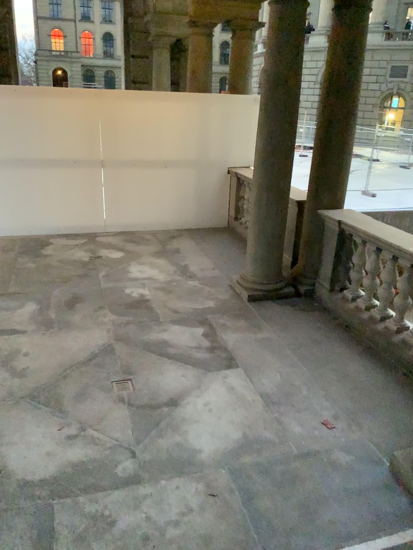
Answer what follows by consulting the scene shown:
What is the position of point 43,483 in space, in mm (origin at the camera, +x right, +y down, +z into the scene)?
(-920, 1214, 2580)

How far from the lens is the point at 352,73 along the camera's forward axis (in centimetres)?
447

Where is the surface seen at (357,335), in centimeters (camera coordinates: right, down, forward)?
(144, 63, 434)

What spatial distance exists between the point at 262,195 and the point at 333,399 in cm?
221

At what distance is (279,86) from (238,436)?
10.4ft

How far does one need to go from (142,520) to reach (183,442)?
0.62 m

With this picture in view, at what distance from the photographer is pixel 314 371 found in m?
3.76

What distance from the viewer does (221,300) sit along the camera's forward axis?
4941 mm

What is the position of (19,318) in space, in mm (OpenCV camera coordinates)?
(-1806, 476, 4422)

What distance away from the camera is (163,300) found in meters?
4.87

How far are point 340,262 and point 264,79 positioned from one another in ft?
6.55

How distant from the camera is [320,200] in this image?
4973 mm

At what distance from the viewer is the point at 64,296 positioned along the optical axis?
16.0 feet

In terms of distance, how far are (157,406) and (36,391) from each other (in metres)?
0.91

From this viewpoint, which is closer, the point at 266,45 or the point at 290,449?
the point at 290,449

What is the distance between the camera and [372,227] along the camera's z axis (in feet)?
14.0

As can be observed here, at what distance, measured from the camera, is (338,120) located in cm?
471

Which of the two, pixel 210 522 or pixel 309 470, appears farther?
pixel 309 470

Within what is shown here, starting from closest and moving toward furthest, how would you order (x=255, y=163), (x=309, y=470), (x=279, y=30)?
(x=309, y=470) → (x=279, y=30) → (x=255, y=163)

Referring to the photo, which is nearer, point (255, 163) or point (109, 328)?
point (109, 328)

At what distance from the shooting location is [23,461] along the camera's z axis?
2.72m

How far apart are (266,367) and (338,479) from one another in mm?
1214

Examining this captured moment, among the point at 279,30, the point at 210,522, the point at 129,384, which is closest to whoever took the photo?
the point at 210,522
